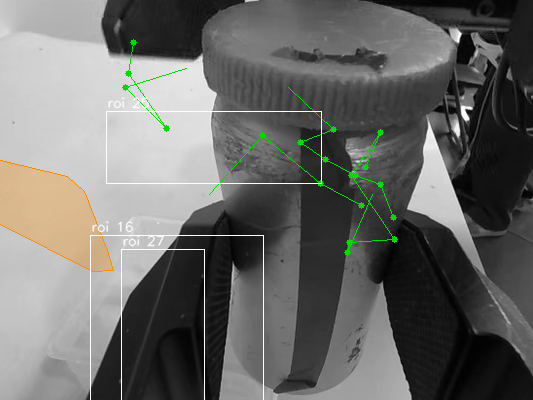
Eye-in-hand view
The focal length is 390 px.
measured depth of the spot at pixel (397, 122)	6.2 cm
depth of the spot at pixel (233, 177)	7.4 cm
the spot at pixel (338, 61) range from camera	6.0 cm
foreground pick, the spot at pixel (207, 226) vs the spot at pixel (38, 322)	the spot at pixel (207, 226)
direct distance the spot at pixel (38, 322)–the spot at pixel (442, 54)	24.9 cm
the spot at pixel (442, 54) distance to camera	6.5 cm
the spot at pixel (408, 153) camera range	6.8 cm
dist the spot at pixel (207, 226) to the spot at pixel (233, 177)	1.3 cm
